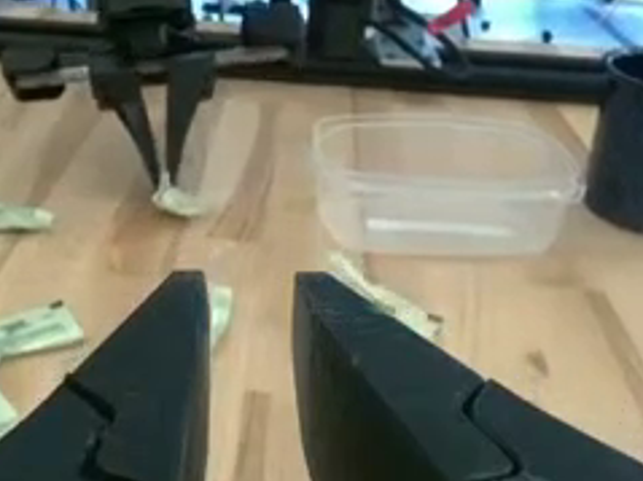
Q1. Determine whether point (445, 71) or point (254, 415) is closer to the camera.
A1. point (254, 415)

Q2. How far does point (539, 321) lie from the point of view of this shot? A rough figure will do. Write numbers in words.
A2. forty-four centimetres

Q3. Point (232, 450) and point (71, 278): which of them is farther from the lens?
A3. point (71, 278)

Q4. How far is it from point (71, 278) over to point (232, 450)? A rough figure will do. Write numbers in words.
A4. fourteen centimetres

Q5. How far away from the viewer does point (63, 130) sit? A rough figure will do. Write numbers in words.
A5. sixty centimetres

